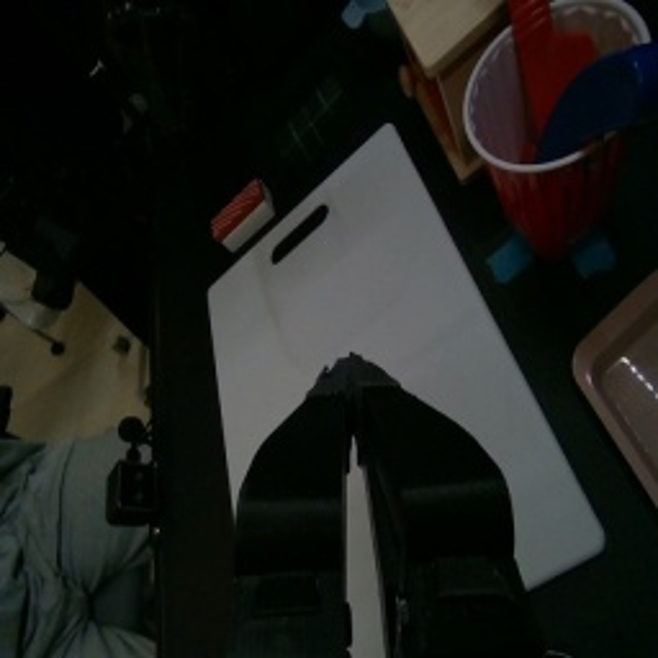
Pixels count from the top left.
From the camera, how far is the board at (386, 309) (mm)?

About 367 mm from the camera.

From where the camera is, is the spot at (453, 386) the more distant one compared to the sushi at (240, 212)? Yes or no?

no

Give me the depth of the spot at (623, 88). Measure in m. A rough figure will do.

Its depth is about 0.17 m.

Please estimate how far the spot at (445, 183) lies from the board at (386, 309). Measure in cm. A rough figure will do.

About 11 cm apart.

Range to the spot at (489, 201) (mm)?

Around 351 mm.

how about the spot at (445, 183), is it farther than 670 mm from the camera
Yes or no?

no

